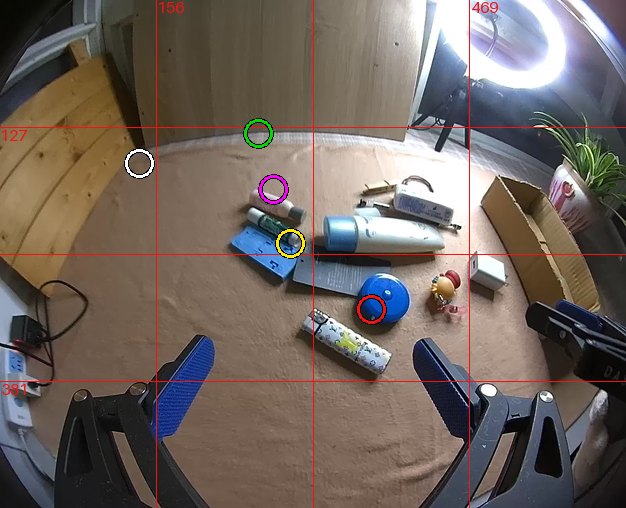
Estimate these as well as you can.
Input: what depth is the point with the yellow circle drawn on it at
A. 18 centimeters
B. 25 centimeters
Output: B
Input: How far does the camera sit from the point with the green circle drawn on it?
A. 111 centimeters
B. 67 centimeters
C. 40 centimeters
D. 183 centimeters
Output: C
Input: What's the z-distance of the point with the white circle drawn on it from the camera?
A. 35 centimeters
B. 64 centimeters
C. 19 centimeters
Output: A
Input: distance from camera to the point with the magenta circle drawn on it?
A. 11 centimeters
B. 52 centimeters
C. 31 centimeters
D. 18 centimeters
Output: C
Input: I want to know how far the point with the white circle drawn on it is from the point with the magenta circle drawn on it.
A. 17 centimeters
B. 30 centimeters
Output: B
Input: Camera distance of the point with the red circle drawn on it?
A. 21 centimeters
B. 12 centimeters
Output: A
